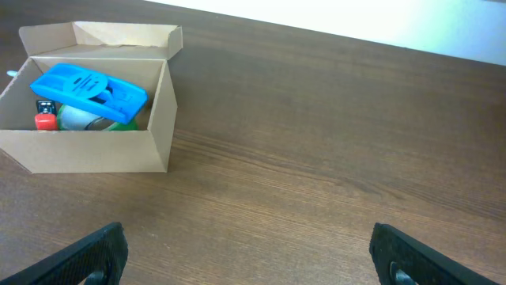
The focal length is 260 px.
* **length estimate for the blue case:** 14.4 cm
